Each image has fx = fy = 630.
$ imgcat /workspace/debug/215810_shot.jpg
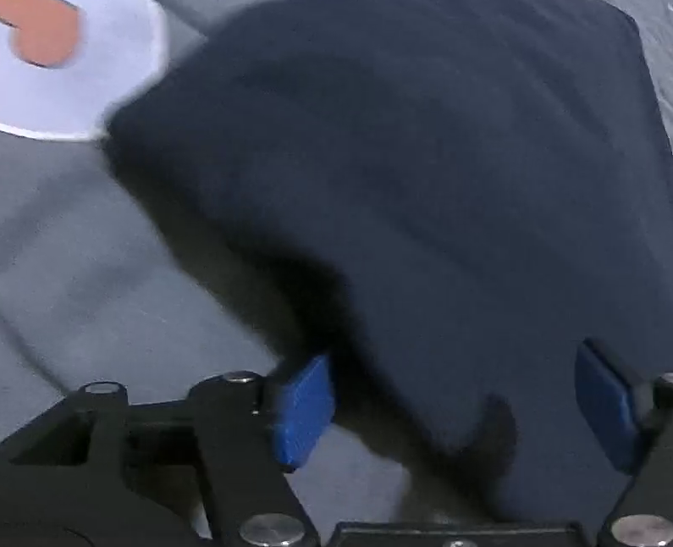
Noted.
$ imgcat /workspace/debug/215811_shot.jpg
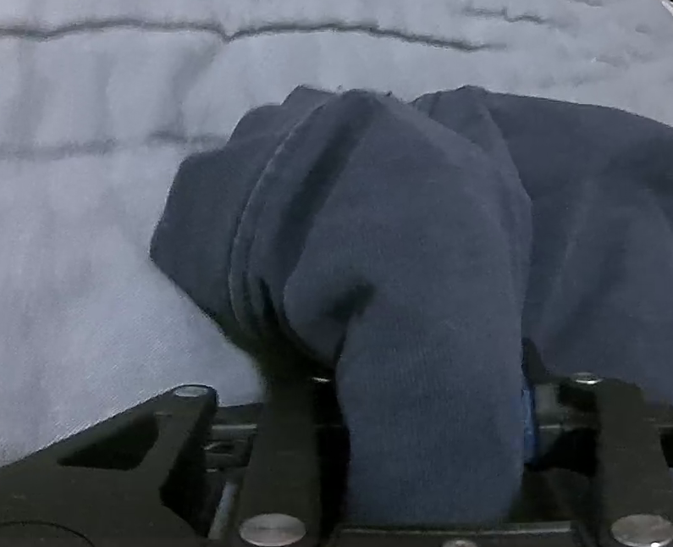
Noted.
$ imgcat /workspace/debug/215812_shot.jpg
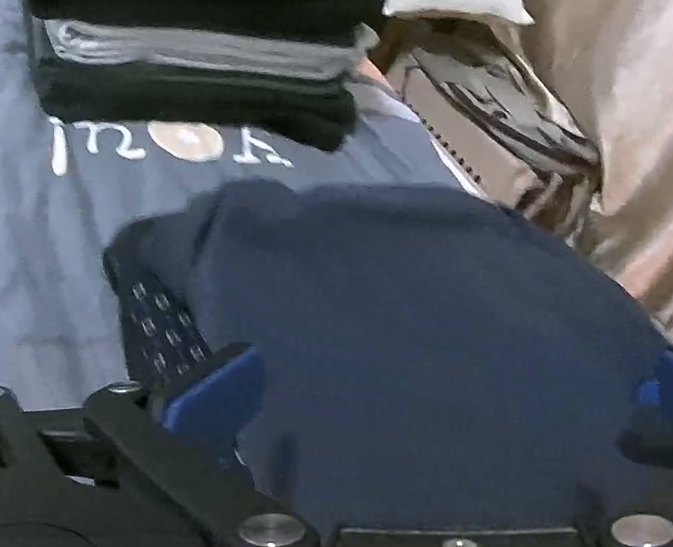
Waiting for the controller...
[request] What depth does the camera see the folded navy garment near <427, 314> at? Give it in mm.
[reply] 293 mm.
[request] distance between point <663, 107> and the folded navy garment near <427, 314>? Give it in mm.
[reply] 923 mm.
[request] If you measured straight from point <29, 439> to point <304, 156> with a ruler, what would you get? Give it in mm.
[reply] 445 mm.
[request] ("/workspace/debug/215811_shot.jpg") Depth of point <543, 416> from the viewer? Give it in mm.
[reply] 93 mm.
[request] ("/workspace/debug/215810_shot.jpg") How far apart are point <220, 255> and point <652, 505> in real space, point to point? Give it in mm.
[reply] 112 mm.
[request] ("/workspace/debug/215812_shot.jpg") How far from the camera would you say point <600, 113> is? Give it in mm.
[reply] 1102 mm.
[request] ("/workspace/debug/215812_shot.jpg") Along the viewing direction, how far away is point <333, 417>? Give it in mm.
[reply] 246 mm.
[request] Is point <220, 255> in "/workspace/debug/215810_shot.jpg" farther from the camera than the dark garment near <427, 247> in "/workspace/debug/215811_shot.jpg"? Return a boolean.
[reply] True
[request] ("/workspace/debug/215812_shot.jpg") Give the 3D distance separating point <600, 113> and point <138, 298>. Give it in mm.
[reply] 1070 mm.
